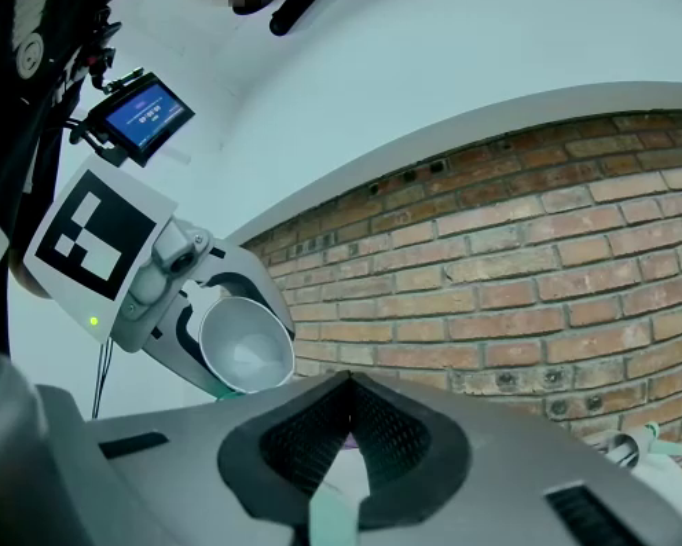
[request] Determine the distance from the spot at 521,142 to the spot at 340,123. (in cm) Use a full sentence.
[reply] Taking depth into account, the spot at 521,142 and the spot at 340,123 are 50.6 cm apart.
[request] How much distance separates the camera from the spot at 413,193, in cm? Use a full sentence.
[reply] From where the picture was taken, the spot at 413,193 is about 51.9 cm away.
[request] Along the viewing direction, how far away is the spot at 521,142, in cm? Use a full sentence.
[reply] The range from the camera to the spot at 521,142 is 35.0 cm.
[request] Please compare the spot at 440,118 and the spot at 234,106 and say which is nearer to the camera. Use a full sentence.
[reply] Checking the spot at 440,118 against the spot at 234,106, the one with less depth is the spot at 440,118.
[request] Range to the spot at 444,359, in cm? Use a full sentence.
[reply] The range from the camera to the spot at 444,359 is 39.8 cm.
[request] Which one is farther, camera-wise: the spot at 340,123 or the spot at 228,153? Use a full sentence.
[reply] Between the spot at 340,123 and the spot at 228,153, the greater distance from the camera belongs to the spot at 228,153.
